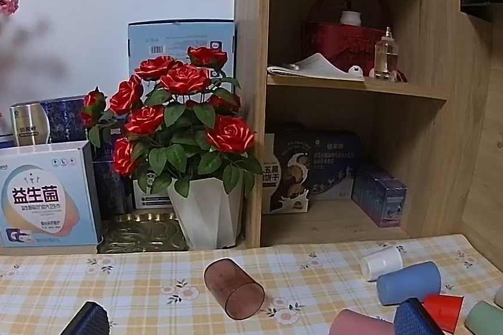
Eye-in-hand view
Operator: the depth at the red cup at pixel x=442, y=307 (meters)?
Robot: approx. 0.494 m
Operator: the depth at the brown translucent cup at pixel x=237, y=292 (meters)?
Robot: approx. 0.524 m
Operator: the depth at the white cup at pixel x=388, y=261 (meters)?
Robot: approx. 0.618 m
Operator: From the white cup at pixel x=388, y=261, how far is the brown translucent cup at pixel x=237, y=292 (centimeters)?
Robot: approx. 29.2 cm
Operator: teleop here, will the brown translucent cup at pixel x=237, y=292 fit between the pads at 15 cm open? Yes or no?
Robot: yes
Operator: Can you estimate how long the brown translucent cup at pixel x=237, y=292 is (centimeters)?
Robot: approx. 10.9 cm
